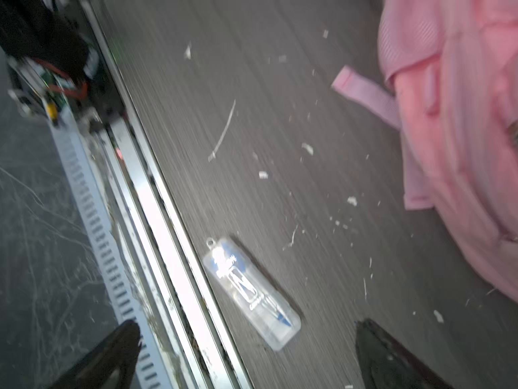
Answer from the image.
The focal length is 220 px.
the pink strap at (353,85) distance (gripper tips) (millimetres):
265
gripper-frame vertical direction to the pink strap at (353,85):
up
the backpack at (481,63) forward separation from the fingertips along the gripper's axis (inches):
5.6
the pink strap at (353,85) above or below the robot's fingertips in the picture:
above
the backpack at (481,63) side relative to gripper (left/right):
right
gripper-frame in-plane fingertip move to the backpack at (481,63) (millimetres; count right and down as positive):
(172, -100)
